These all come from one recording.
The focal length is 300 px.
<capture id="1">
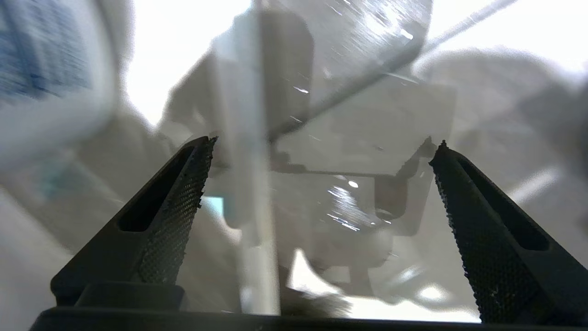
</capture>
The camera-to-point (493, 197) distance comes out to 9 cm.
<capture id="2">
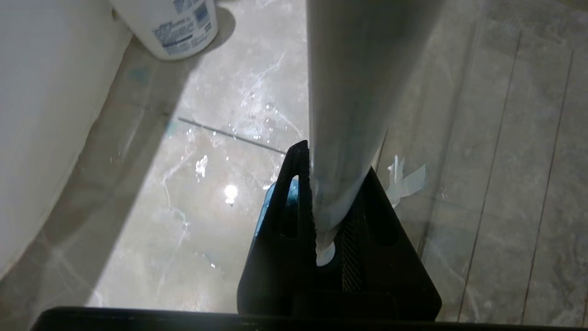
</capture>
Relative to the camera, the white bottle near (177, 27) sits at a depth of 32 cm.
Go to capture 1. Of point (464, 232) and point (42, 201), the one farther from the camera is point (42, 201).
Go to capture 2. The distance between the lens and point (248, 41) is 40 cm.
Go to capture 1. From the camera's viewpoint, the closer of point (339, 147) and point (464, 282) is point (339, 147).
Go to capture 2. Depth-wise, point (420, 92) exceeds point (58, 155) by 7 cm.
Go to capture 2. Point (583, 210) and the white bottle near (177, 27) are 57 cm apart.
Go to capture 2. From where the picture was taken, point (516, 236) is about 38 cm away.
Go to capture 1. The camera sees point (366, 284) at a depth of 15 cm.
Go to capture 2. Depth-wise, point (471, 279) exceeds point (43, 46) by 11 cm.
